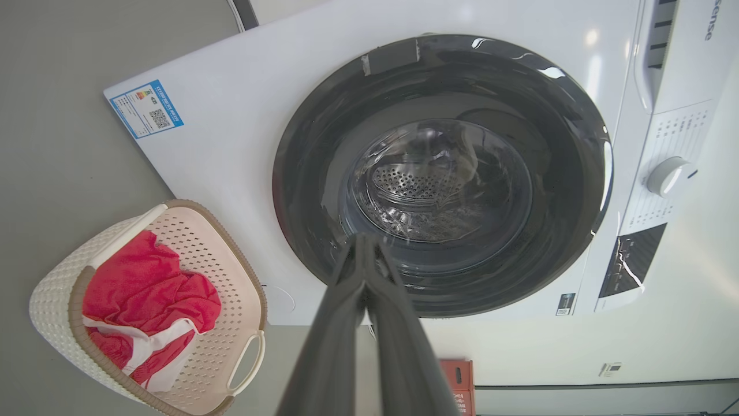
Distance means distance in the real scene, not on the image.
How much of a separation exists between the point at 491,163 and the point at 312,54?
0.285 meters

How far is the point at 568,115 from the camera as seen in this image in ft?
1.104

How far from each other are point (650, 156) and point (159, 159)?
2.524ft

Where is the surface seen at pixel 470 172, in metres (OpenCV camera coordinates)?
(0.157, -0.074, 0.439)

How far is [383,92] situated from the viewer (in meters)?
0.346

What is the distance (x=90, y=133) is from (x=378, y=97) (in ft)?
1.467

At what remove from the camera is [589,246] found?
1.577 ft

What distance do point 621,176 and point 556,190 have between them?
11.6 centimetres

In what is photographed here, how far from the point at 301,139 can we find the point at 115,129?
0.338 metres

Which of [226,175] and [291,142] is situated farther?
[226,175]

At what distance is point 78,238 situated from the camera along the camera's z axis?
38.8 cm

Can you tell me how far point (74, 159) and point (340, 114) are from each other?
39.7cm

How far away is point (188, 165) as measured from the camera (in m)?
0.470

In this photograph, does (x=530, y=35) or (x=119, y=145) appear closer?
(x=530, y=35)

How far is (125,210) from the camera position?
456 millimetres

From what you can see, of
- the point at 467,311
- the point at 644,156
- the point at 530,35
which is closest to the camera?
the point at 530,35

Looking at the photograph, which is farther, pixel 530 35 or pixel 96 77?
pixel 96 77

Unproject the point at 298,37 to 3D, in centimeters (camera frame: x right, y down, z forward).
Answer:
(-8.8, -22.7, 34.7)

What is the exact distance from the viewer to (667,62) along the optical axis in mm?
332

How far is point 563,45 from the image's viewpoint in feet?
1.084

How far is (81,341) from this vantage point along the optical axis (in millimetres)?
270

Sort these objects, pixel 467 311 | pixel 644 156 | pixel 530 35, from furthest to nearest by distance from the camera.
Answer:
1. pixel 467 311
2. pixel 644 156
3. pixel 530 35

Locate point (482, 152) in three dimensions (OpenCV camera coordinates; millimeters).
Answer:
(163, -96, 405)
